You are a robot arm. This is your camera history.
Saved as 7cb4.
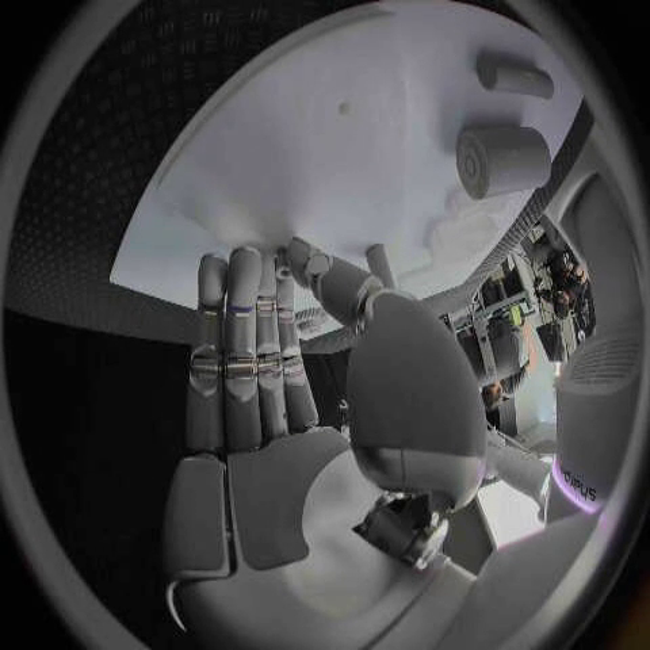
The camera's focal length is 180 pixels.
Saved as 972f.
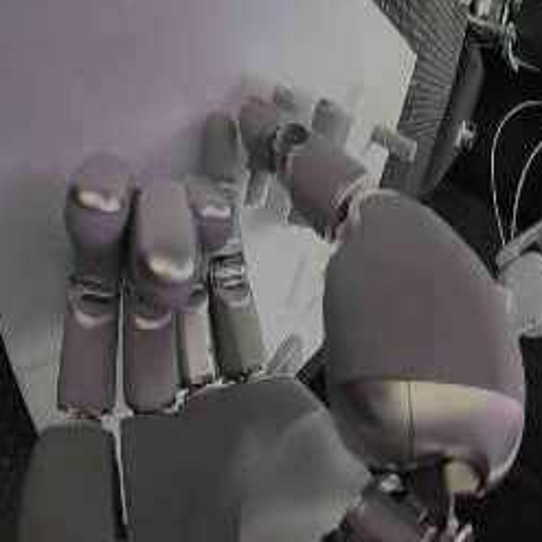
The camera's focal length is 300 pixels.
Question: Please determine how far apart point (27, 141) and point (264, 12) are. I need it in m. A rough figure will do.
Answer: Approximately 0.11 m.

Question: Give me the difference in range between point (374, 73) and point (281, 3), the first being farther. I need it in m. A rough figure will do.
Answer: 0.10 m farther.

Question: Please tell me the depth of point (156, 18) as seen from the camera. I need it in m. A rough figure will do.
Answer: Maybe 0.08 m.

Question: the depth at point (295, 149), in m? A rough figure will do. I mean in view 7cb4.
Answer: Roughly 0.07 m.

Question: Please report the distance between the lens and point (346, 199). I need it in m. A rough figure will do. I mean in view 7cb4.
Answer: The camera is 0.10 m from point (346, 199).

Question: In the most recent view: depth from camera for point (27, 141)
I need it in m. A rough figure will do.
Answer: Estimated at 0.07 m.

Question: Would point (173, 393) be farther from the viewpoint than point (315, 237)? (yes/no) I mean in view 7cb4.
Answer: yes

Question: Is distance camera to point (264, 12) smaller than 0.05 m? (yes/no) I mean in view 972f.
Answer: no

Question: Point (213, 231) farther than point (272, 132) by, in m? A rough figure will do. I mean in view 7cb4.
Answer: 0.03 m.

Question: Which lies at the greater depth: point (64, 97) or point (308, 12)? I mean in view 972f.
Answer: point (308, 12)

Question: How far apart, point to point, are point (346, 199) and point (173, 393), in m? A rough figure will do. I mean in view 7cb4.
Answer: I'd say 0.35 m.

